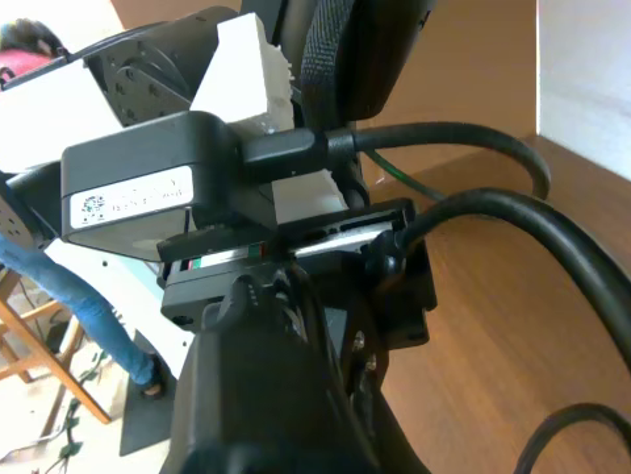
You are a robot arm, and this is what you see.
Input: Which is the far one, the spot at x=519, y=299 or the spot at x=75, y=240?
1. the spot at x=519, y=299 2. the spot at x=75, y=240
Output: 1
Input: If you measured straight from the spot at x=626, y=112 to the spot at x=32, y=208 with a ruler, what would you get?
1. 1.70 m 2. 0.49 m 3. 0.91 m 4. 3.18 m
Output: 3
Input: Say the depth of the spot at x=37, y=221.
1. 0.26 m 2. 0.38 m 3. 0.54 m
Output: 2
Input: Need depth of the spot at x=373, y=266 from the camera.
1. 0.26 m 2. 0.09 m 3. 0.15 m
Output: 3
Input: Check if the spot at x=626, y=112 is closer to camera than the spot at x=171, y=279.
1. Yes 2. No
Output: 2
